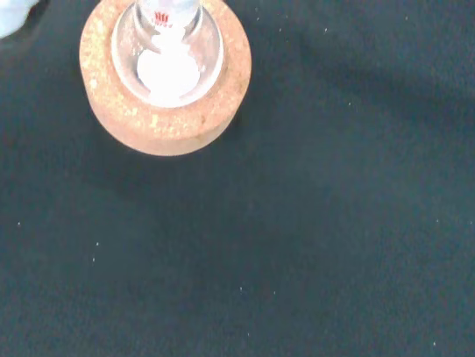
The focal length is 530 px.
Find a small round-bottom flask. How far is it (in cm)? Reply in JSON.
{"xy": [166, 41], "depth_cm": 21.1}
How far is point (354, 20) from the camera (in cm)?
29.6
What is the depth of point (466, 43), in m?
0.30
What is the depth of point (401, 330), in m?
0.27
